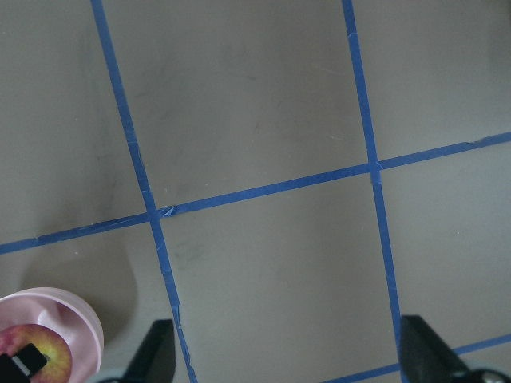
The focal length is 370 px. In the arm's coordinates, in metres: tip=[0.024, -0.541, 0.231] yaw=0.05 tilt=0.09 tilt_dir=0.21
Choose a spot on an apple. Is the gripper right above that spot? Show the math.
Apple: pixel (18, 335)
Going straight down, the gripper lands at: (251, 228)
Error right in the picture ≈ -0.214 m
Error up in the picture ≈ -0.079 m
Picture right, in the arm's axes = (cos(yaw), sin(yaw)) = (cos(0.05), sin(0.05)) = (0.999, 0.050)
Picture up, in the arm's axes = (-sin(yaw), cos(yaw)) = (-0.050, 0.999)
Move = error right · picture right + error up · picture up = -0.214 · (0.999, 0.050) + (-0.079) · (-0.050, 0.999) = (-0.210, -0.090) m
New position = tip + move = (0.024, -0.541) + (-0.210, -0.090) = (-0.186, -0.631) m
Distance to move = √((-0.210)² + (-0.090)²) = 0.228 m
Lined up (within 0.02 m)? 0.228 ≥ 0.02, so no
